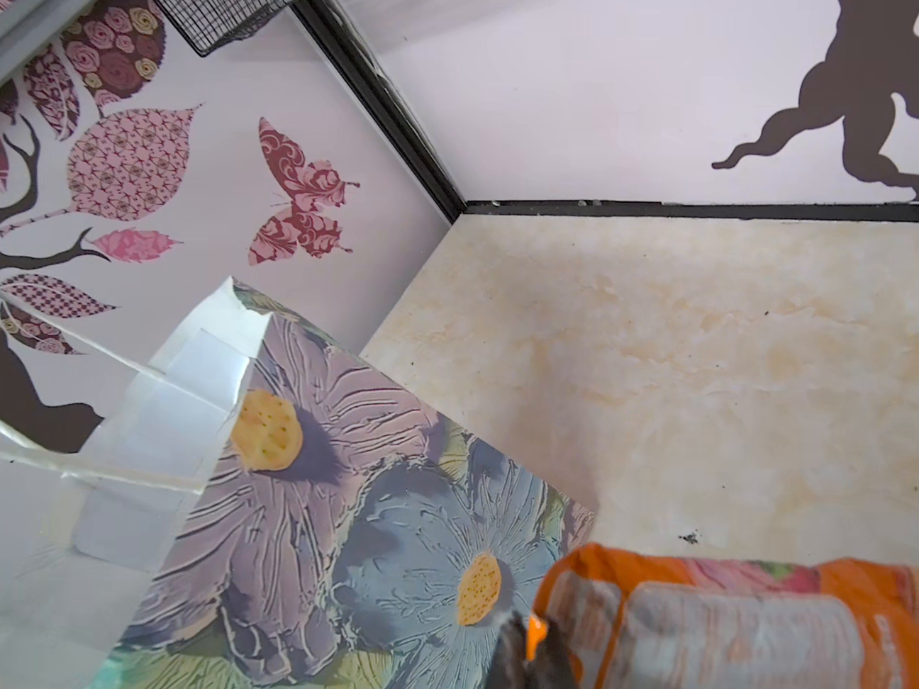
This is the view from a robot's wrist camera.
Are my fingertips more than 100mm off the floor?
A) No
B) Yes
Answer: B) Yes
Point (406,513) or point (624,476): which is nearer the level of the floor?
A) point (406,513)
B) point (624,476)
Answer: B) point (624,476)
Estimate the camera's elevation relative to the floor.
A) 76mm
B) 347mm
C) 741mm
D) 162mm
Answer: B) 347mm
